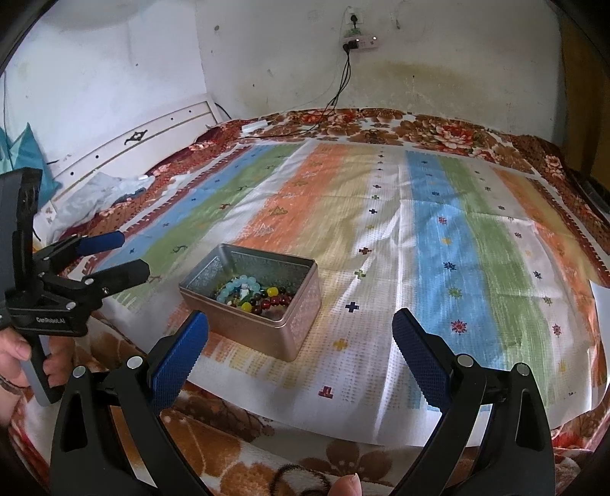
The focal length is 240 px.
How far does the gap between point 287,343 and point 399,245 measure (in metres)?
0.246

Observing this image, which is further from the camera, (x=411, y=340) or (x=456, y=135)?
(x=456, y=135)

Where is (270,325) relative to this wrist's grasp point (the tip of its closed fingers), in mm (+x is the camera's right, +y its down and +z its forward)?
(-30, 28, 63)

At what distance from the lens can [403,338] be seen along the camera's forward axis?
98 mm

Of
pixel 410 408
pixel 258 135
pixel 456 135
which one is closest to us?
pixel 410 408

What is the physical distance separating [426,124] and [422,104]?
155 millimetres

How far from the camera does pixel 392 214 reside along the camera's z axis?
1.387 ft

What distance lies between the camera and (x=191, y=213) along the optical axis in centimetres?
52.2

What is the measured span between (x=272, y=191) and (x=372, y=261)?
1.069ft

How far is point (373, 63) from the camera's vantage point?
32.32 inches

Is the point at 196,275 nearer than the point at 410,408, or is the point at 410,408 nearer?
the point at 410,408

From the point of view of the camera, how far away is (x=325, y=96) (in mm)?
1026

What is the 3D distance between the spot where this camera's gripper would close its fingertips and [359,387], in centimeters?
12.5

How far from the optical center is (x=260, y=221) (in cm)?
45.8

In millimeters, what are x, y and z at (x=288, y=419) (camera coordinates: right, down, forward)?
(-14, 157, 176)

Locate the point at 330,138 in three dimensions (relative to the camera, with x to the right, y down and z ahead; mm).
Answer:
(108, -453, 873)

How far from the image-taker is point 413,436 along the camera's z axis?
0.460ft

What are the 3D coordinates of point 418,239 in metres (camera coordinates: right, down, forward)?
(0.194, -0.018, 0.364)

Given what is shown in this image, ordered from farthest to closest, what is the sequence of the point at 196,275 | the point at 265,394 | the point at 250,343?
the point at 196,275, the point at 250,343, the point at 265,394

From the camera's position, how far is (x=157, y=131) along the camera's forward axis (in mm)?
929

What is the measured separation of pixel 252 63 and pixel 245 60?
57 mm

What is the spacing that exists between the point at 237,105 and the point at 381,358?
59.34 inches

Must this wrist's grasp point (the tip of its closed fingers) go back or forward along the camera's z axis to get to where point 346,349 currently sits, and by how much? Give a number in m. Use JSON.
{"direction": "forward", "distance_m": 0.096}

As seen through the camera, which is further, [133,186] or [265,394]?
[133,186]

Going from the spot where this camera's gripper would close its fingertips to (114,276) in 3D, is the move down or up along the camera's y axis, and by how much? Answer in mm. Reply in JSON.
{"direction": "up", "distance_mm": 19}

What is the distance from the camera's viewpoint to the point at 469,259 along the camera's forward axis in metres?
0.313

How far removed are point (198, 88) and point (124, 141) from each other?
0.639 m
